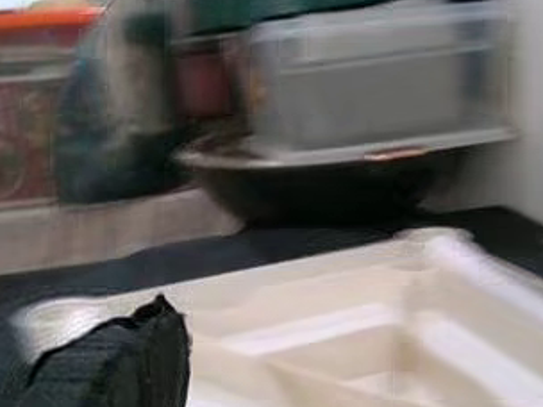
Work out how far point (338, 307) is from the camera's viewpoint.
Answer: 51.7 cm.
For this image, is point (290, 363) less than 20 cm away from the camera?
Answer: No.
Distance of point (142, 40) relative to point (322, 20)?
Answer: 41.2 cm.
